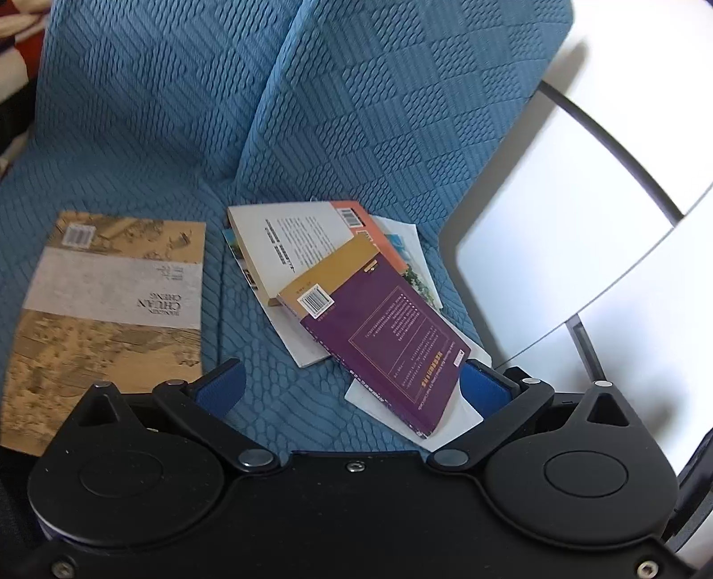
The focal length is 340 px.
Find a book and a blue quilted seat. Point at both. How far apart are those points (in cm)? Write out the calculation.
Book: at (352, 300), depth ≈ 36.9 cm
Blue quilted seat: at (174, 109), depth ≈ 34.9 cm
Difference in the image plane ≈ 33.7 cm
Depth difference = 36.9 − 34.9 = 2.0 cm
Straight-line distance = √(difference in the image plane² + depth difference²) = √(33.7² + 2.0²) = 33.8 cm
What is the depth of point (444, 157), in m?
0.474
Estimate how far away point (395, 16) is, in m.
0.298
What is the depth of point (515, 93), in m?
0.398
